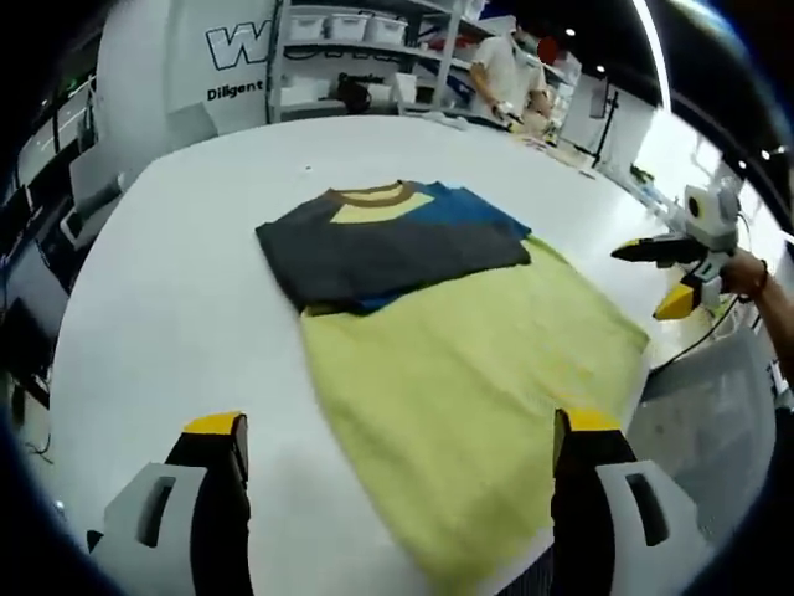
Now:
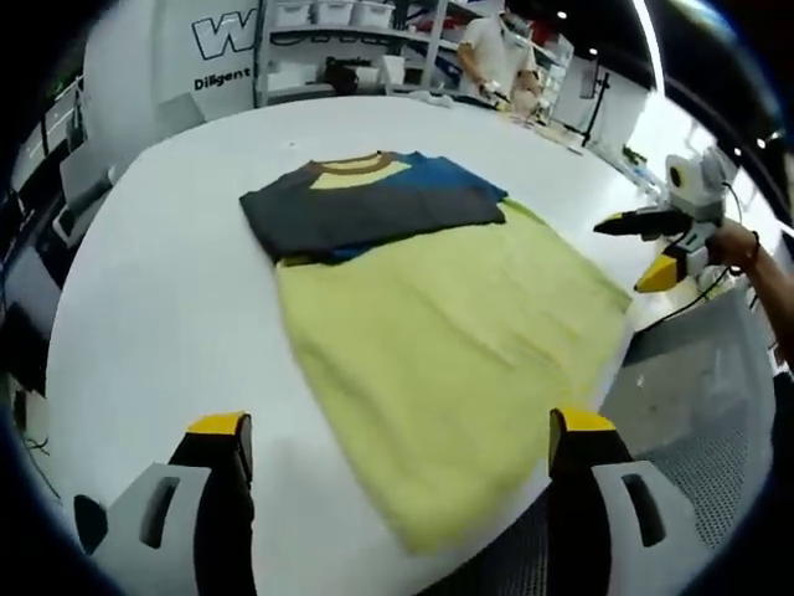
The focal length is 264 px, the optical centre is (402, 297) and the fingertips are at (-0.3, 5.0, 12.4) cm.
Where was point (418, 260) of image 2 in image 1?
[445, 307]
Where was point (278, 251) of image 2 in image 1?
[301, 297]
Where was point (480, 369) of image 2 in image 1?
[502, 416]
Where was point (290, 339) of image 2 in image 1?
[316, 391]
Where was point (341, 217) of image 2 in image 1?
[365, 259]
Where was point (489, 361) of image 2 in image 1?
[511, 408]
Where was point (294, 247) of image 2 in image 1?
[318, 294]
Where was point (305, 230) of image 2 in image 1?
[328, 273]
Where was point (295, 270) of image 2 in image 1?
[321, 319]
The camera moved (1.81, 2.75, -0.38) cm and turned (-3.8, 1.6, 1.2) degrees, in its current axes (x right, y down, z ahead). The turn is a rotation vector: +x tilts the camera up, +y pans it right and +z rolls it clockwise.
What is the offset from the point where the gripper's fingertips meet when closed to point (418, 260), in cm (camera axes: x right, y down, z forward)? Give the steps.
Match in image 1: (445, 307)
Lens distortion: small
Without the rotation = (445, 307) rotated by (3.8, -1.6, -1.2) degrees = (437, 289)
Parallax in y = 289 - 260 = 29 px
Pixels from centre = 289 - 297 = -8 px
Depth = (focal length * move down - pixels from centre * move ahead) / parallax = (264 * 2.75 - (-8) * (-0.38)) / 29 = (726 - 3.04) / 29 = 722.96 / 29 = 24.9 cm
Right of the camera = (x - centre x) * depth / focal length = (418 - 402) * 24.9 / 264 = 1.5 cm
Down from the camera = (y - centre y) * depth / focal length = (260 - 297) * 24.9 / 264 = -3.5 cm
Offset = (right, down, depth) - fingertips = (1.5, -3.5, 24.9) - (-0.3, 5.0, 12.4) = (1.8, -8.5, 12.5) cm
Between the fingers? no
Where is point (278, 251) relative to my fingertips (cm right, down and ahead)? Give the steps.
Match in image 1: (301, 297)
Lens distortion: too large to triangulate
Estimated depth ~ 21.3 cm
Right of the camera ~ -11.0 cm
Down from the camera ~ -4.1 cm
Offset = (right, down, depth) - fingertips = (-11.0, -4.1, 21.3) - (-0.3, 5.0, 12.4) = (-10.7, -9.1, 8.9) cm
Between the fingers? no
